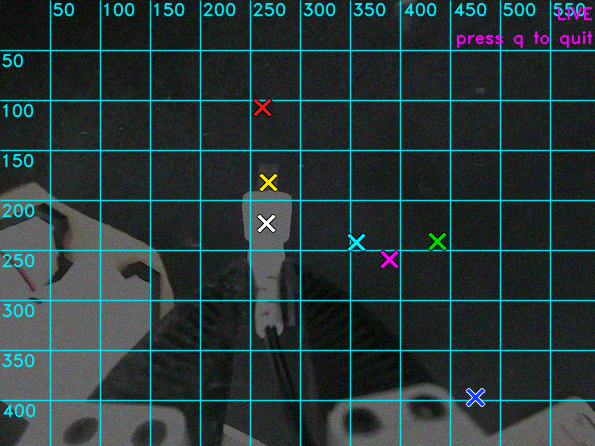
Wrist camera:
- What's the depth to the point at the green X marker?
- The camera is 0.212 metres from the point at the green X marker.
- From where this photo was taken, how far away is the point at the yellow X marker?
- Maybe 0.137 metres.
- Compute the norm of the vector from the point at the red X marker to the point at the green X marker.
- Looks like 0.109 metres.
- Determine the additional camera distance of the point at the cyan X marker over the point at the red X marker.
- The gap is 0.030 metres.
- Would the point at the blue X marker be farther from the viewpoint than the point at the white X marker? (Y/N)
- Y.
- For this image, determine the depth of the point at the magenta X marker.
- 0.217 metres.
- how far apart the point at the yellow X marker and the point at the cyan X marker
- About 0.089 metres.
